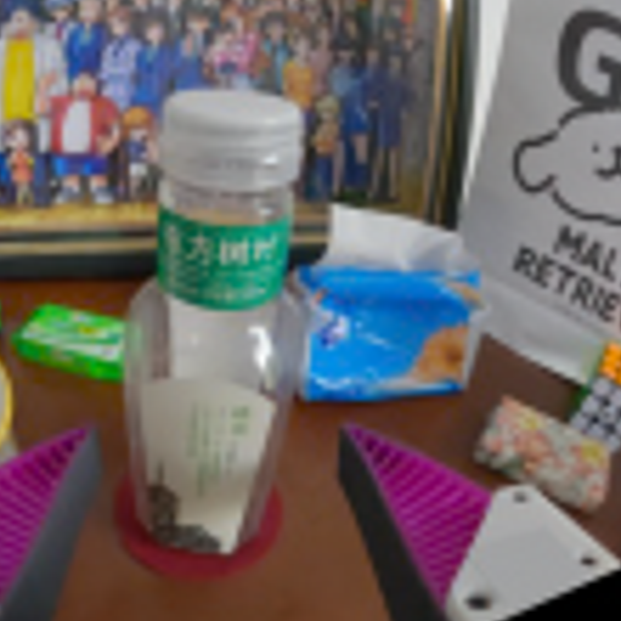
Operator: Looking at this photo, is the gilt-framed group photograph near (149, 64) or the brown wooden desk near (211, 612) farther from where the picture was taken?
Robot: That would be the gilt-framed group photograph.
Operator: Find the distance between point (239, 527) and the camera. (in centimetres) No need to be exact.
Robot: Close to 21 cm.
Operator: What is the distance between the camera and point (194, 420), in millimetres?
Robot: The depth is 157 mm.
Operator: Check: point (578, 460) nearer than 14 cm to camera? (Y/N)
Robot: N
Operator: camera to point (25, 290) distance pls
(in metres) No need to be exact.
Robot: Roughly 0.36 m.
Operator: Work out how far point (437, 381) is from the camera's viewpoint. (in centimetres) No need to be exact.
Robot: Roughly 34 cm.
